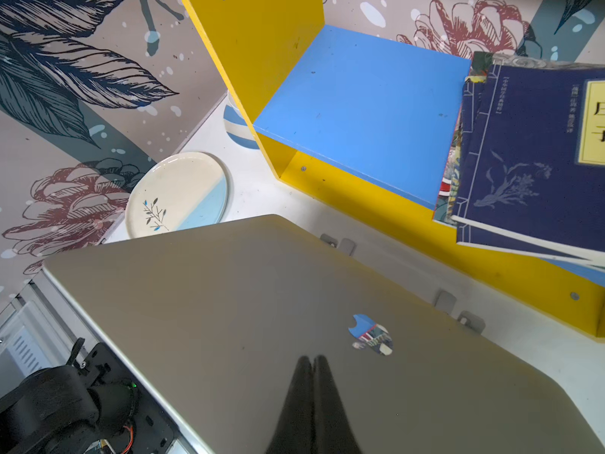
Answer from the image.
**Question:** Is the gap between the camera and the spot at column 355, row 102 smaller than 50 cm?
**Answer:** Yep.

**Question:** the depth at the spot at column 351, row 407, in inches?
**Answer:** I'd estimate 4.3 in.

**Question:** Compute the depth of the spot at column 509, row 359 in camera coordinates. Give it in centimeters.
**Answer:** Estimated at 20.9 cm.

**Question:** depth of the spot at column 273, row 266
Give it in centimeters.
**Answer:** 20.0 cm, roughly.

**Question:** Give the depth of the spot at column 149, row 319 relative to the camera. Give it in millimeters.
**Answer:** Maybe 117 mm.

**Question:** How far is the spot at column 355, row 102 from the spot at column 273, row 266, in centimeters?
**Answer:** Straight line: 24.1 cm.

